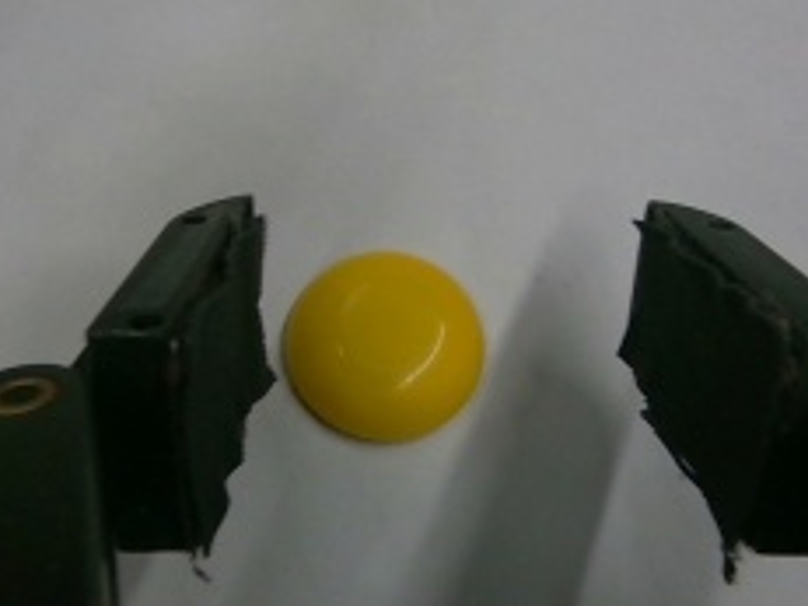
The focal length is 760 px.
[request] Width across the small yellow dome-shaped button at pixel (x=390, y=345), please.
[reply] 28 millimeters
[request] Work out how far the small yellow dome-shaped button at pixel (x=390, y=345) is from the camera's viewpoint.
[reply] 110 millimeters
